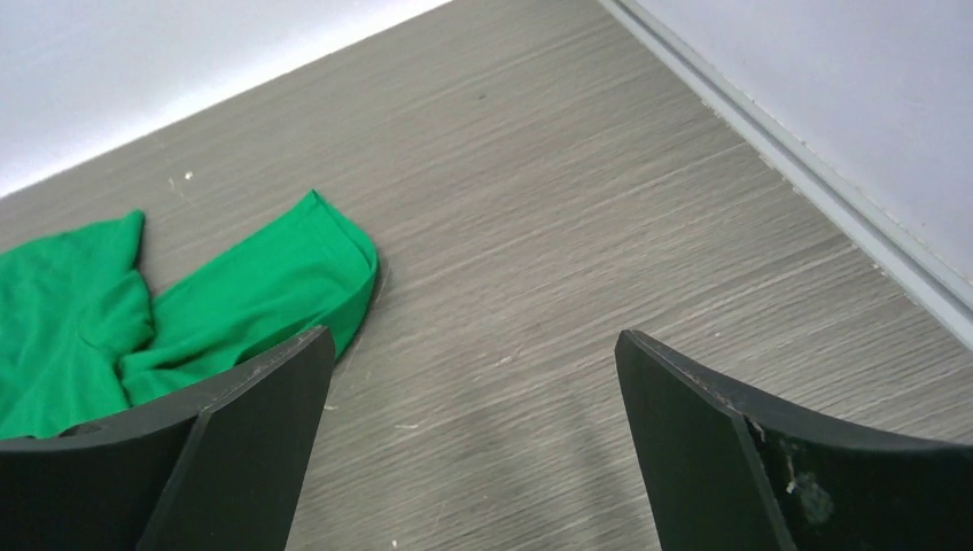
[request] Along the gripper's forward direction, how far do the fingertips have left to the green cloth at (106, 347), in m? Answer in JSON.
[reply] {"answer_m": 0.083}
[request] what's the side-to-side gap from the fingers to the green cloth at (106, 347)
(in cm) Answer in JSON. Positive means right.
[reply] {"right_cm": -23.0}
